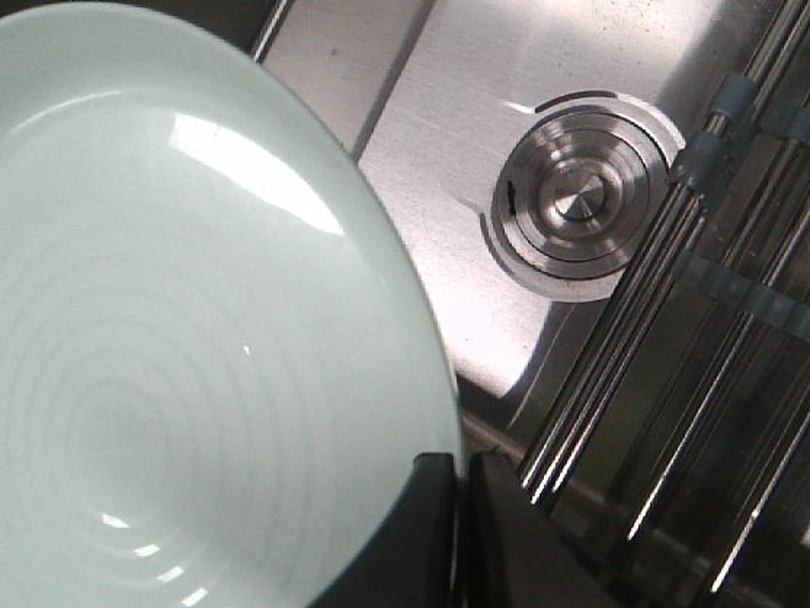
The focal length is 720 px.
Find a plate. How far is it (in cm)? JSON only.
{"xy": [227, 377], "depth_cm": 14.5}
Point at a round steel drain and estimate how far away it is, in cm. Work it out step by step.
Pixel: (579, 189)
Edges: (528, 287), (623, 104)
Apparent span = √((623 - 528)² + (287 - 104)²) = 206 px
Physical span ≈ 13.4 cm
Depth = focal length · physical span / apparent span = 720 · 13.4 / 206 = 46.8 cm
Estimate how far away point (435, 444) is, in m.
0.129
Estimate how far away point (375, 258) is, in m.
0.134
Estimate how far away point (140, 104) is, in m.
0.146
